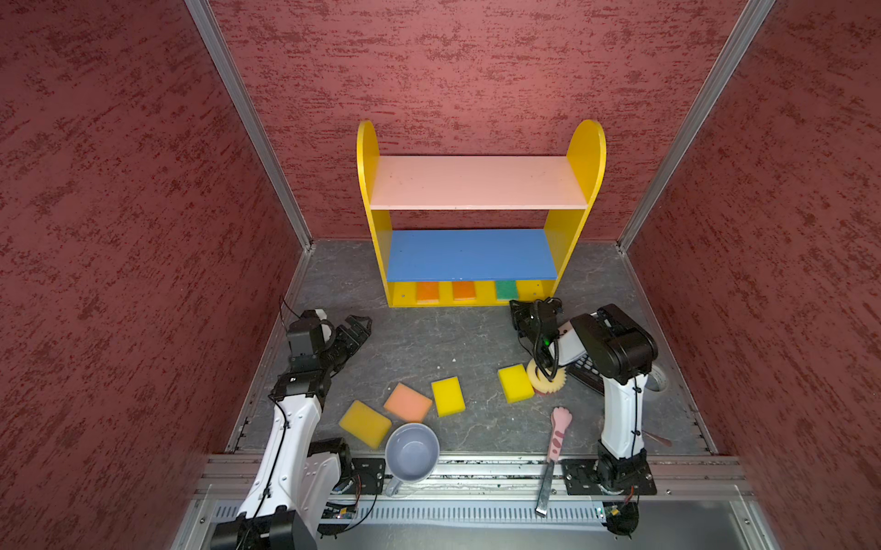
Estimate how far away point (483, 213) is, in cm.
116.6
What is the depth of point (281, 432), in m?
0.495
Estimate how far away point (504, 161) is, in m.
0.862
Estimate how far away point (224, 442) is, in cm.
83.0
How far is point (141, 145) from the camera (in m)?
0.601
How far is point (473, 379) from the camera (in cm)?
90.8
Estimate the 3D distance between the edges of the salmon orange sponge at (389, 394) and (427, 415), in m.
0.110
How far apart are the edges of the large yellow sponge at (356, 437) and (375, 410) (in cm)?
7.3
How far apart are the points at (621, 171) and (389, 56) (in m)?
0.754
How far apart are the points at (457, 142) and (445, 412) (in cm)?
74.2
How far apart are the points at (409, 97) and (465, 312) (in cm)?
62.9
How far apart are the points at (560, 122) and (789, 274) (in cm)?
61.7
